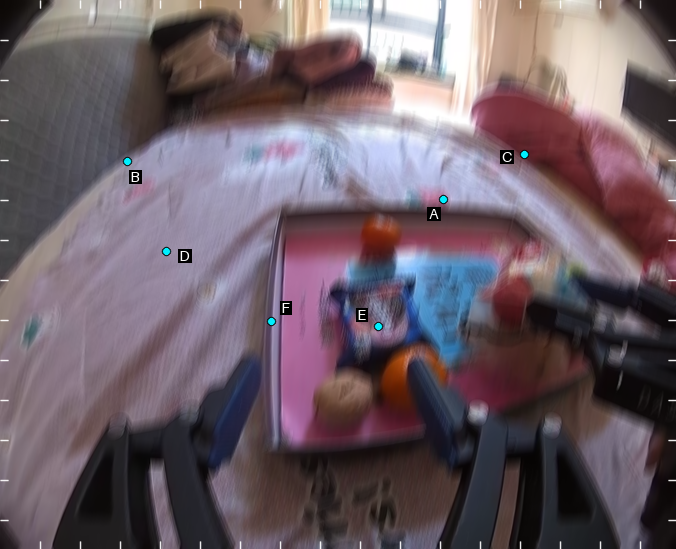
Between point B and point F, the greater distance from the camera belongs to point B.
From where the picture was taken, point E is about 17.2 cm away.
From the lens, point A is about 36.9 cm away.
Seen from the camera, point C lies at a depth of 60.9 cm.
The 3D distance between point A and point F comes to 31.3 cm.
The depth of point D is 25.3 cm.
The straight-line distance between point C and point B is 111.4 cm.
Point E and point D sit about 23.7 cm from each other.
